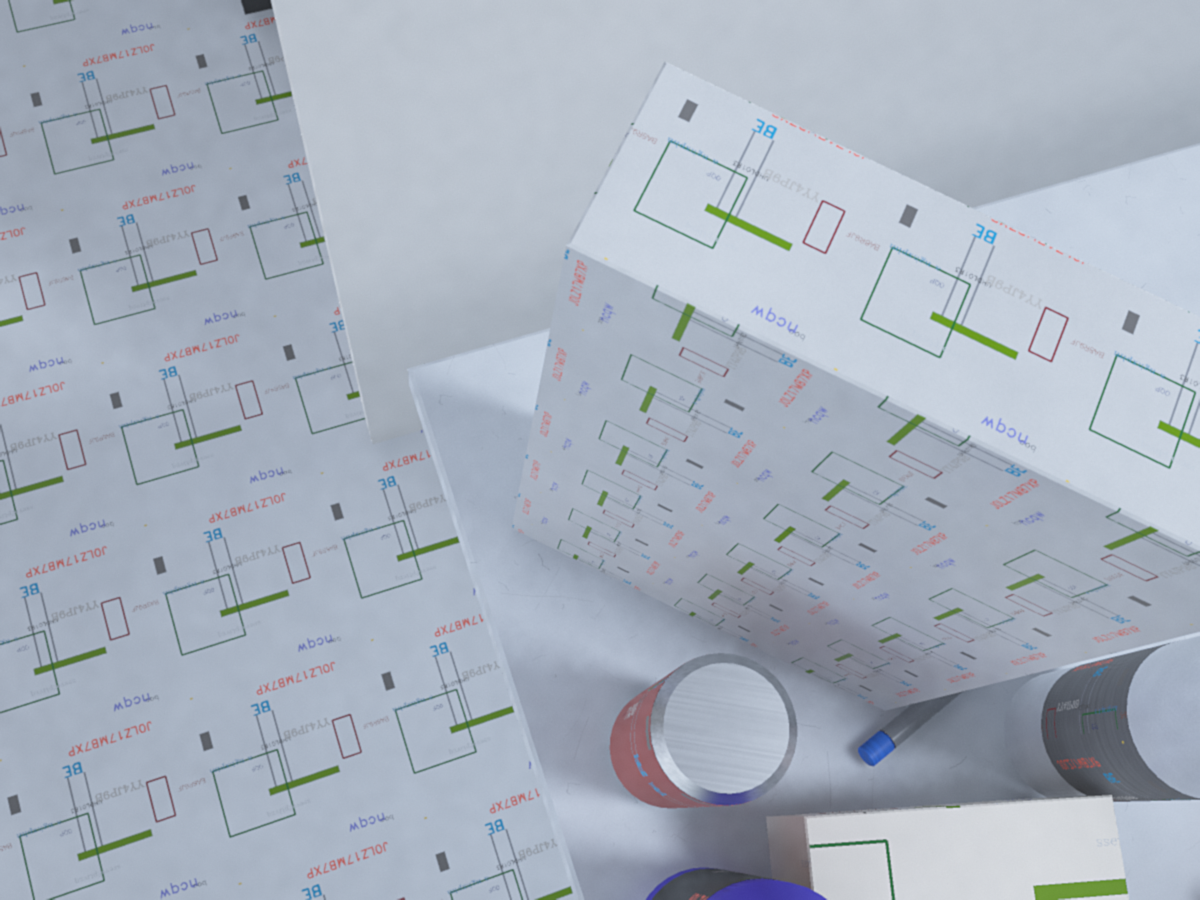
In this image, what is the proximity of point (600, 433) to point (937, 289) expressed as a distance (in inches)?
5.45

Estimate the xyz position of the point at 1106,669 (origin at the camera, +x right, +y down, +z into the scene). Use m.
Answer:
(0.206, 0.089, 0.523)

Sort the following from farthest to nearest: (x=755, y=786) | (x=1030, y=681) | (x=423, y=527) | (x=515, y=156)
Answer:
1. (x=423, y=527)
2. (x=515, y=156)
3. (x=1030, y=681)
4. (x=755, y=786)

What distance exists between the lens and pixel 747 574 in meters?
0.490

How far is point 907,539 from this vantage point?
1.243ft

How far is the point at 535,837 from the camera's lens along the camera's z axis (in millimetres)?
1230

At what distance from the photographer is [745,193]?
1.022 feet

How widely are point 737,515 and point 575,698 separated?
185mm

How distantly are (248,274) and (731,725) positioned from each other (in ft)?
3.390

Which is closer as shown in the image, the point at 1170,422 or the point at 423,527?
the point at 1170,422

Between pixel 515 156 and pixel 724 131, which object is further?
pixel 515 156

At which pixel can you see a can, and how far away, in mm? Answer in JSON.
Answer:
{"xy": [705, 735], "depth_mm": 450}

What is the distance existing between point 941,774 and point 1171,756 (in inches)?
5.51

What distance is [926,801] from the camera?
586 millimetres

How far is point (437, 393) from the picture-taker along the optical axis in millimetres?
614

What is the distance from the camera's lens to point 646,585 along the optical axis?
58.1cm

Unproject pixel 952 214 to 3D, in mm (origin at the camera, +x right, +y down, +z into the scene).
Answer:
(87, -58, 316)

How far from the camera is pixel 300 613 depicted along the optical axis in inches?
49.77
